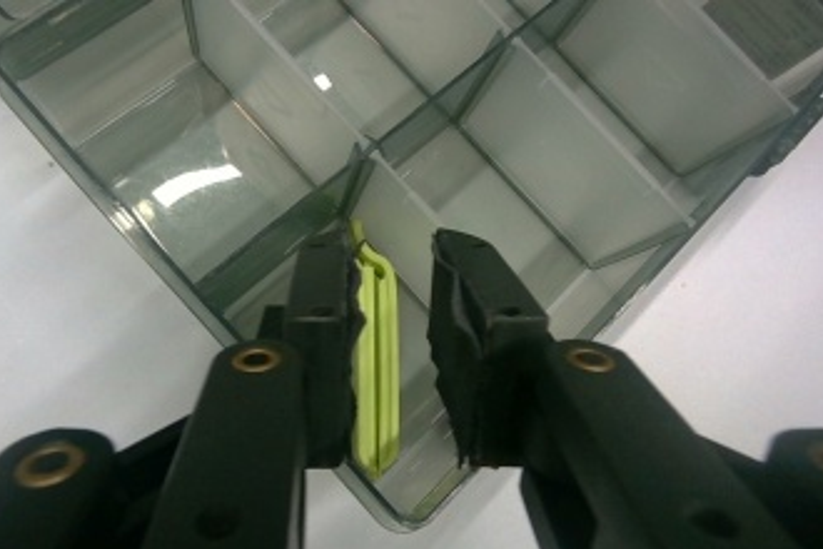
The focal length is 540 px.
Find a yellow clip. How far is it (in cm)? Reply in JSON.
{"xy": [377, 380], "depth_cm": 14.6}
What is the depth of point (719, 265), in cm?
17.8
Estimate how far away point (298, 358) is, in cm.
7.0
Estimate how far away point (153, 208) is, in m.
0.15
